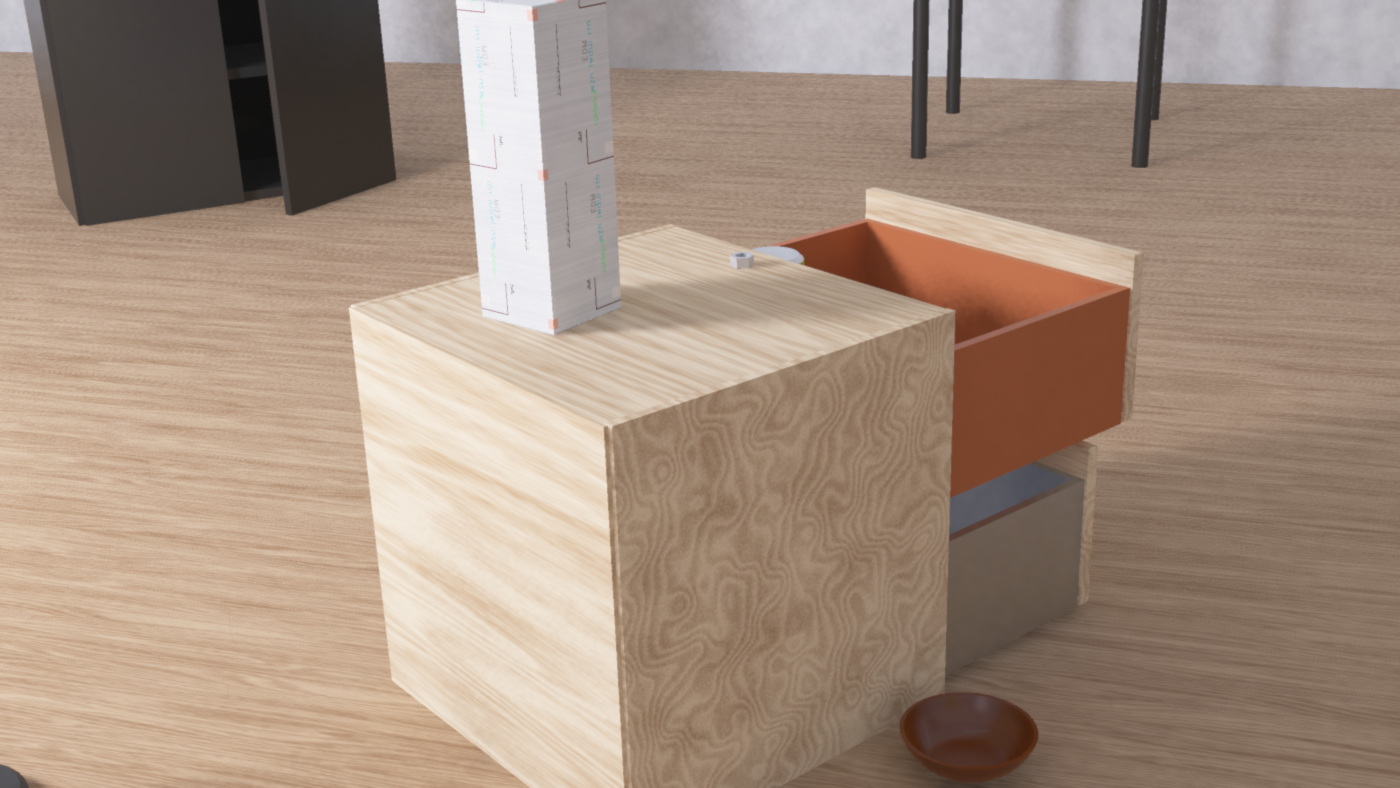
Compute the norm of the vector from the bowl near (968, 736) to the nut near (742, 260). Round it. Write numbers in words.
forty centimetres
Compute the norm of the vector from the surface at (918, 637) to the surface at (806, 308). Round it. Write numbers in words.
twenty-seven centimetres
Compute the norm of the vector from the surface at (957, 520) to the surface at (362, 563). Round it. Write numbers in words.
fifty-four centimetres
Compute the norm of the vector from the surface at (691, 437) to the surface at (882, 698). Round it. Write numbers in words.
thirty-one centimetres
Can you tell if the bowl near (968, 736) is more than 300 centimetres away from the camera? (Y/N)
N
